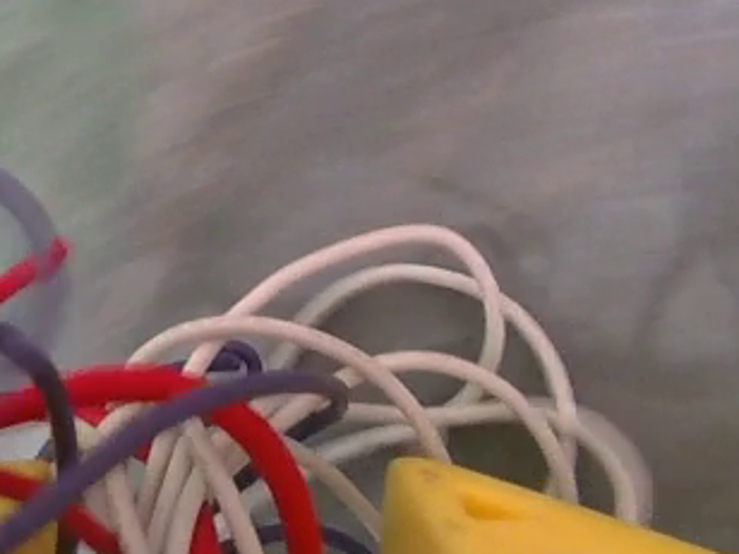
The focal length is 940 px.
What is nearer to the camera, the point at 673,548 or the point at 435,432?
the point at 673,548

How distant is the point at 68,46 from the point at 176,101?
21 mm

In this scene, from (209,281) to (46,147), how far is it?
1.33 inches

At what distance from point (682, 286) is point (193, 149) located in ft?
0.198

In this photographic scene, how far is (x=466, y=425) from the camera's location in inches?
4.33

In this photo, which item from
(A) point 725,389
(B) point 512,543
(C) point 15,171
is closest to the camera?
(B) point 512,543

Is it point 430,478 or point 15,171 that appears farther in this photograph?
point 15,171

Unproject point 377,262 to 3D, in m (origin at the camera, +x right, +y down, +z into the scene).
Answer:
(0.001, -0.002, 0.113)

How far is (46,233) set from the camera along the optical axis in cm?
13.2

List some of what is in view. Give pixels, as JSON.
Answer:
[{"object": "cables", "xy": [176, 509]}]

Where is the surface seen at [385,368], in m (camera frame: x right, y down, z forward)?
(0.001, 0.009, 0.104)

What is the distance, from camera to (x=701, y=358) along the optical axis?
101 millimetres

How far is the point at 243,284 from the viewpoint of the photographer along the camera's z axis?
0.393ft

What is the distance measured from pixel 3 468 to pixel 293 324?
36 millimetres

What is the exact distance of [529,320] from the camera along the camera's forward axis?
10.6cm

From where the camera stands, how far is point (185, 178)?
0.401 ft

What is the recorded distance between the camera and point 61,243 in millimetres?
131

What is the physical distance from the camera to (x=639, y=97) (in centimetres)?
10.0
